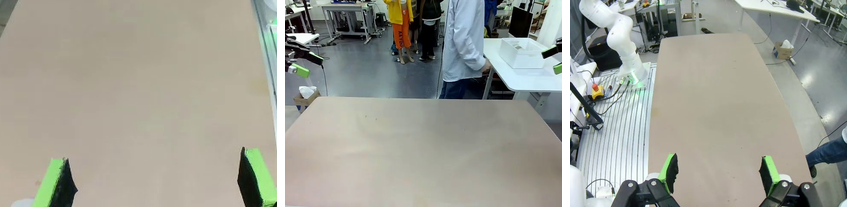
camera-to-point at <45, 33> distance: 675 mm.
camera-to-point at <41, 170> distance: 512 mm.
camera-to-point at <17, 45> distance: 661 mm.
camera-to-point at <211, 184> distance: 491 mm.
